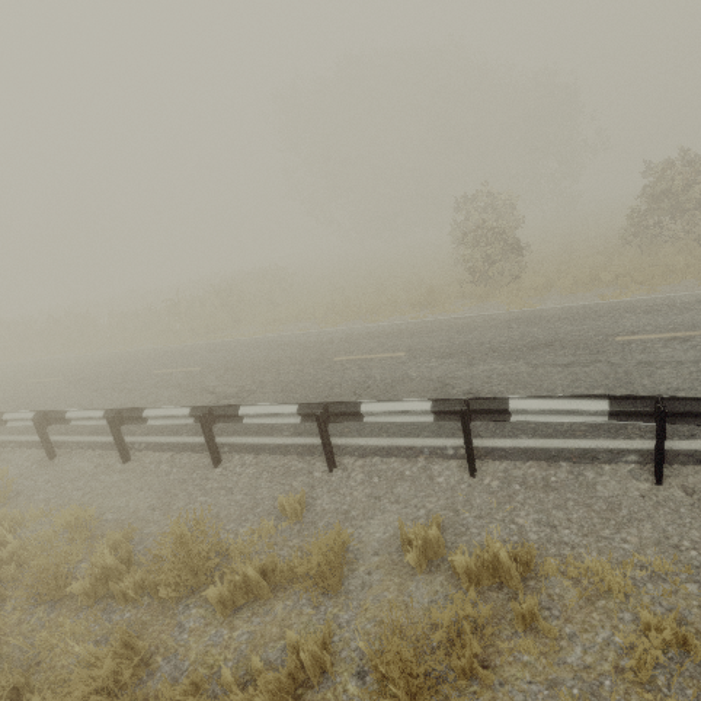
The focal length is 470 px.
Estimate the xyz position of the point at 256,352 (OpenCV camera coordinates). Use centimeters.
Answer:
(-258, 5, 1326)

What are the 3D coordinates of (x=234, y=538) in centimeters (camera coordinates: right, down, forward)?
(-131, 216, 544)

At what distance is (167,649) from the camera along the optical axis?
13.6 ft

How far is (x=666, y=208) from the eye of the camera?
16196 mm

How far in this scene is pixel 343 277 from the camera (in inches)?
1068

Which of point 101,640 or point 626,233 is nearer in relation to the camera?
point 101,640

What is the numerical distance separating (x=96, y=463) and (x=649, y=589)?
8.45m

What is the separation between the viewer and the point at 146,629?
443cm

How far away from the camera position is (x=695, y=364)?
652cm

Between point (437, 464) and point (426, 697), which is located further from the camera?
point (437, 464)

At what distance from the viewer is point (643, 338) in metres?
7.91

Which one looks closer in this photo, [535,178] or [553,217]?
[535,178]

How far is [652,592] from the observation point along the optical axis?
11.5ft

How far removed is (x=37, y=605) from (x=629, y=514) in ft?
20.2

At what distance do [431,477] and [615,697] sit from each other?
2.99m

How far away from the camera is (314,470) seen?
6526mm

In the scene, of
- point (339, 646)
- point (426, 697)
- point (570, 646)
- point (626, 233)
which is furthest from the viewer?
point (626, 233)

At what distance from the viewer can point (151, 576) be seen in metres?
4.68

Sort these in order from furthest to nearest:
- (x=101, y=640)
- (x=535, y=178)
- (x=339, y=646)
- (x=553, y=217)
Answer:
(x=553, y=217)
(x=535, y=178)
(x=101, y=640)
(x=339, y=646)

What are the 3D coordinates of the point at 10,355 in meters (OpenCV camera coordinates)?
(-17.56, 0.24, 25.33)

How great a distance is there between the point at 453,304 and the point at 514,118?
3102 centimetres
